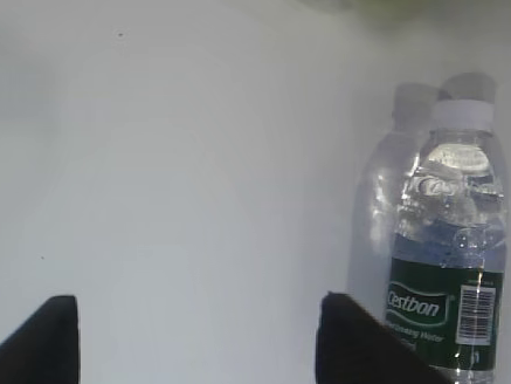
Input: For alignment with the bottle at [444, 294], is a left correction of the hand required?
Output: no
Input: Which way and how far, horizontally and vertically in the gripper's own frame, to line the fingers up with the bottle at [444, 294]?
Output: 13.6 centimetres right; 9.5 centimetres down
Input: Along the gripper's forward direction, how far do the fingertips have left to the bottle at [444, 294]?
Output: 17.1 centimetres
